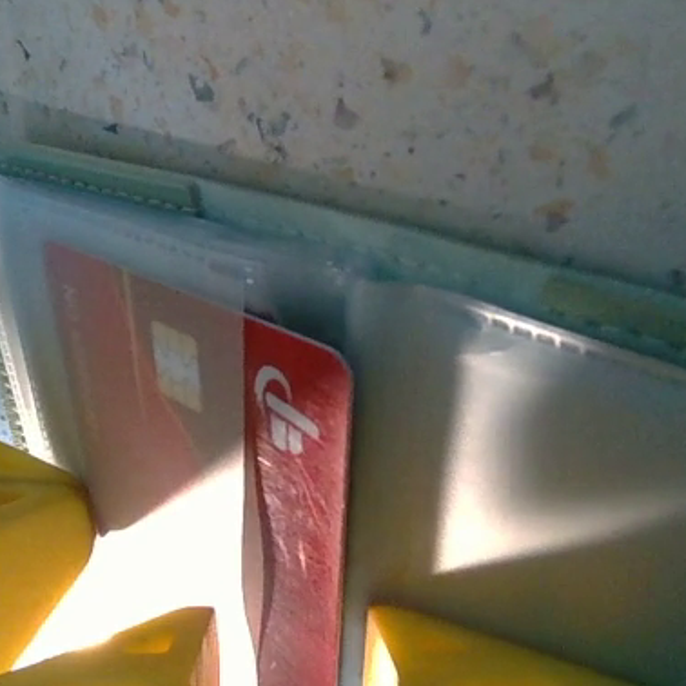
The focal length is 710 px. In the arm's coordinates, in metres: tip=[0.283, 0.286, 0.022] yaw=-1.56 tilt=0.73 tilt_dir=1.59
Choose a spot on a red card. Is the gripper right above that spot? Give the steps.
Red card: at (296, 536)
Spot straight below the gripper: (309, 625)
Offset right in the image ≈ -0.001 m
Offset up in the image ≈ 0.014 m
Image right, in the arm's axes = (cos(yaw), sin(yaw)) = (cos(-1.56), sin(-1.56)) = (0.011, -1.000)
Image up, in the arm's axes = (-sin(yaw), cos(yaw)) = (1.000, 0.011)
Move = offset right × image right + offset up × image up = -0.001 × (0.011, -1.000) + 0.014 × (1.000, 0.011) = (0.014, 0.001) m
Target = tip + move = (0.283, 0.286) + (0.014, 0.001) = (0.297, 0.287) m
Length of the move = √(0.014² + 0.001²) = 0.014 m
Lined up (within 0.02 m)? 0.014 < 0.02, so yes
